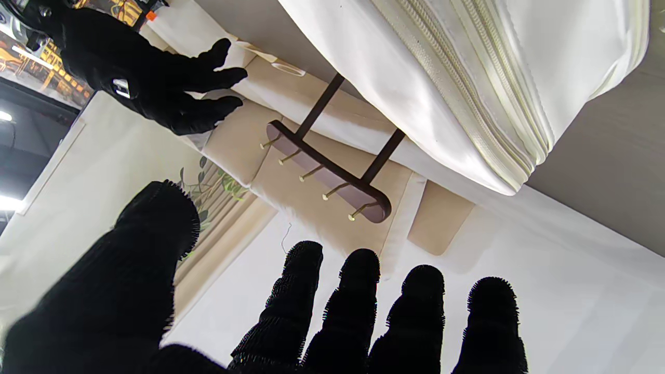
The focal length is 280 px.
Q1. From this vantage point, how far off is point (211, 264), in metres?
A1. 0.719

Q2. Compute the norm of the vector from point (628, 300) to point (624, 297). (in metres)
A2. 0.005

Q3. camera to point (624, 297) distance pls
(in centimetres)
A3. 39.6

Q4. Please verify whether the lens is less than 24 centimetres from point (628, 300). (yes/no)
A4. No

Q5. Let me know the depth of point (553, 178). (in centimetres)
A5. 39.8

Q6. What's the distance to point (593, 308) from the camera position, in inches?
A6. 16.0

